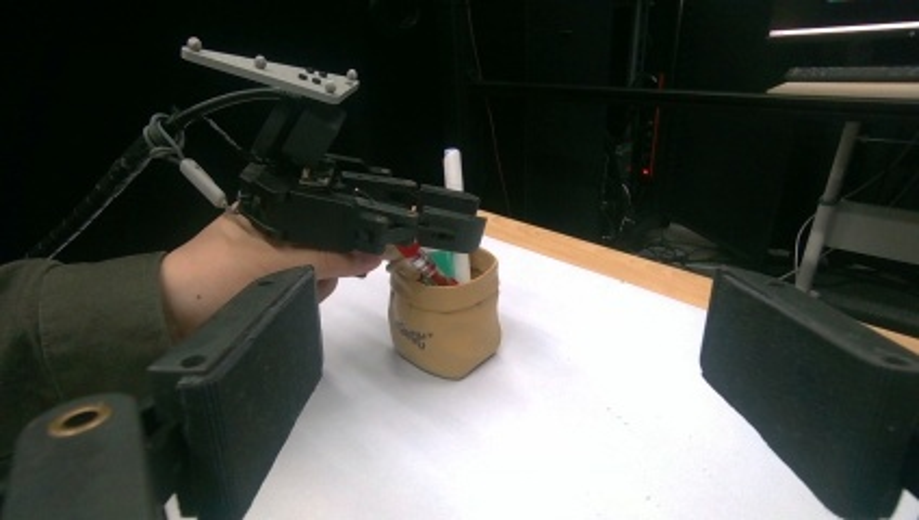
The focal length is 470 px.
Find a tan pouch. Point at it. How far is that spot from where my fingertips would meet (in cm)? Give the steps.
Where the fingertips would meet: at (498, 287), depth ~ 11.2 cm
Tan pouch: at (445, 326), depth ~ 31.4 cm
Forward = object depth - fingertip depth = 31.4 - 11.2 = 20.2 cm
Right of the fingertips ~ -1.9 cm
Down from the fingertips ~ 3.7 cm
Straight-line distance = sqrt(forward**2 + right**2 + down**2) = sqrt(20.2**2 + (-1.9)**2 + 3.7**2) = 20.6 cm
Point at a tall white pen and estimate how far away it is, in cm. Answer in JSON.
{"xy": [451, 154], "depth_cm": 36.1}
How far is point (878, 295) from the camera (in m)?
1.673
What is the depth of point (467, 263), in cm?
34.0
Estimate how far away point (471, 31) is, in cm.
146.9
